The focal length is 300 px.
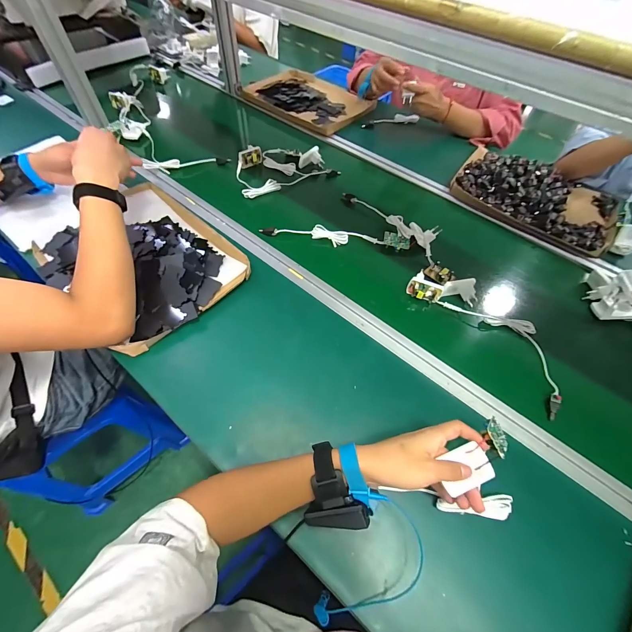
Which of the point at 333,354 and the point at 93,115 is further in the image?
the point at 93,115

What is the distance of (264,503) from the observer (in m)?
0.36

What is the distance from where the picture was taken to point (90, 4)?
40.89 inches

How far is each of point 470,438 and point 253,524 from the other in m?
0.27

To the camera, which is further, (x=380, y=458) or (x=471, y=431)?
(x=471, y=431)

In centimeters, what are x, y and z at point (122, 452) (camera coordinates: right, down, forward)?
(-69.9, 49.4, 109.3)

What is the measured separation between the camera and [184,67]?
1103mm

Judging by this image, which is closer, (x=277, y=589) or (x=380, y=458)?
(x=380, y=458)

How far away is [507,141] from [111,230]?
111.3 centimetres

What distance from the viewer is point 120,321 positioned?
17.87 inches

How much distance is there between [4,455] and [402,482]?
724 millimetres

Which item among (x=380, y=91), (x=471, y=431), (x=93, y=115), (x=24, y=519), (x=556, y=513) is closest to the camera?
(x=471, y=431)

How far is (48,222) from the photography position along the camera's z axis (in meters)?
0.61

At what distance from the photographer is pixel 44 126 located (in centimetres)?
96.7

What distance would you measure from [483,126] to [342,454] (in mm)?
1025

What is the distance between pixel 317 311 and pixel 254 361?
0.466 feet

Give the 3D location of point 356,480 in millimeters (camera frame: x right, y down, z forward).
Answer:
(43, 174, 319)

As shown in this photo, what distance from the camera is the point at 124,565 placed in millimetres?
249

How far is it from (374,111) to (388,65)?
0.16 meters

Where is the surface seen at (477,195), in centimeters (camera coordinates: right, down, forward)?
(40.0, -29.9, 74.6)

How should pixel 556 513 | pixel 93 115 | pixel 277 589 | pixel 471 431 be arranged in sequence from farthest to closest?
pixel 93 115 > pixel 277 589 > pixel 556 513 > pixel 471 431

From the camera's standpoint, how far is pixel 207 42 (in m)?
1.24

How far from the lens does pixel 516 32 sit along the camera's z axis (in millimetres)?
209
